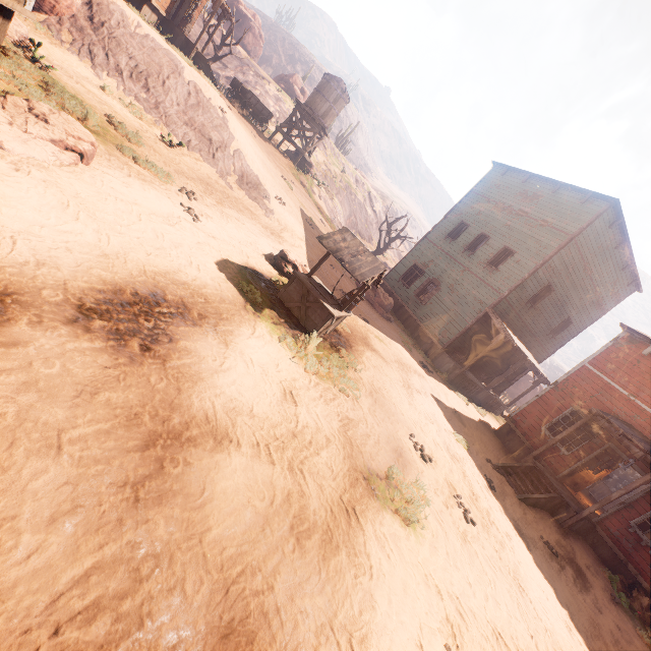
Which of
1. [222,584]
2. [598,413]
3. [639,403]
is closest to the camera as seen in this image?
[222,584]

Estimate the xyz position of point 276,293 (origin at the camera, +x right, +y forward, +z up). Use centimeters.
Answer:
(-127, 841, 83)

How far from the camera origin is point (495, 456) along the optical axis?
12.2 meters

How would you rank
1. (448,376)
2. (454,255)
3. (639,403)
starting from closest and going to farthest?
(639,403) < (448,376) < (454,255)

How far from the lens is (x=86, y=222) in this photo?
4777 millimetres

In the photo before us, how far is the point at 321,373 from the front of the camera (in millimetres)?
6746

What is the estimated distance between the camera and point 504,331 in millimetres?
15820

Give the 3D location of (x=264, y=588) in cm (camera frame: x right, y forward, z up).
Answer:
(-51, 274, -222)

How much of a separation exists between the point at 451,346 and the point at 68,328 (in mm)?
17405

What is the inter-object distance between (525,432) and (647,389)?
15.0ft

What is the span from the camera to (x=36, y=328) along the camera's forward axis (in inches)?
120

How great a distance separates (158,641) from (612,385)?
16597 mm

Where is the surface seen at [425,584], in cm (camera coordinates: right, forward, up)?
(128, 416, -331)

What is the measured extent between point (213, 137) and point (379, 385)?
39.5 ft

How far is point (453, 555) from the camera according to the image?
5.12 meters

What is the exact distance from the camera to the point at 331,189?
37.2m

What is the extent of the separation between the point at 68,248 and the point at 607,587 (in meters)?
14.6

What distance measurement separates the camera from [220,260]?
7.32m

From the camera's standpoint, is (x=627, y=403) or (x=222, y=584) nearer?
(x=222, y=584)

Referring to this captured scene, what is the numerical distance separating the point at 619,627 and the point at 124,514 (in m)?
11.4

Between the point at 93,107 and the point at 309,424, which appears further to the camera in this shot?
the point at 93,107

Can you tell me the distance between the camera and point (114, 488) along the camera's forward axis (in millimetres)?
2539

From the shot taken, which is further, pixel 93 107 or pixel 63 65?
pixel 63 65
